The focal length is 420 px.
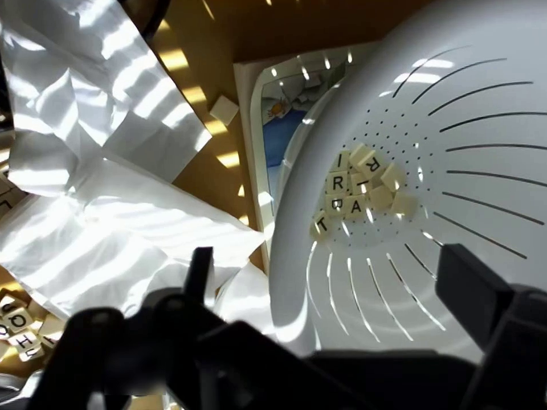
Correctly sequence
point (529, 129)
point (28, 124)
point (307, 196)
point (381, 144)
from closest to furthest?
1. point (307, 196)
2. point (28, 124)
3. point (529, 129)
4. point (381, 144)

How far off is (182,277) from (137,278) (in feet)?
0.126

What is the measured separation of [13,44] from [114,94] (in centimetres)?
5.9

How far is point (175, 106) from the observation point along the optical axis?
0.318 metres

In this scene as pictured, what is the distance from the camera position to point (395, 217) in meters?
0.393

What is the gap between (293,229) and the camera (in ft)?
0.716

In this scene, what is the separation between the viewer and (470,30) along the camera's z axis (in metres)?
0.208

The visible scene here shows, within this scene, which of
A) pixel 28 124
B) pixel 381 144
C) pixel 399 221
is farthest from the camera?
pixel 399 221

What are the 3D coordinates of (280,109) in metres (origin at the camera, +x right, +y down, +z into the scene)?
(0.005, -0.075, 0.332)

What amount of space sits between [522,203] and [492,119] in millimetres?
71

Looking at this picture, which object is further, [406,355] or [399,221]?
[399,221]

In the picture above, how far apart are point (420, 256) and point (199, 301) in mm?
325

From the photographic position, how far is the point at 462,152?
0.356m

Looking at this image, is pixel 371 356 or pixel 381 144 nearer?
pixel 371 356

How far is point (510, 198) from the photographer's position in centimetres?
34.5

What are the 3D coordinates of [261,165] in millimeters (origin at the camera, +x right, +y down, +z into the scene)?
(-11, -33, 351)

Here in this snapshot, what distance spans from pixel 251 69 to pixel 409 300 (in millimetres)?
255

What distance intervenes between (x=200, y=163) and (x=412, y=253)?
215mm

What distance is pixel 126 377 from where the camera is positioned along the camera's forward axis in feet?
0.358

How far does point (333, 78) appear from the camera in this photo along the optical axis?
335mm

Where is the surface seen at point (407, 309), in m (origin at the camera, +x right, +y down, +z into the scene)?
(0.124, 0.098, 0.399)

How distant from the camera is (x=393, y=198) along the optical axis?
0.386m

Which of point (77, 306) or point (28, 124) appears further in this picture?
point (77, 306)
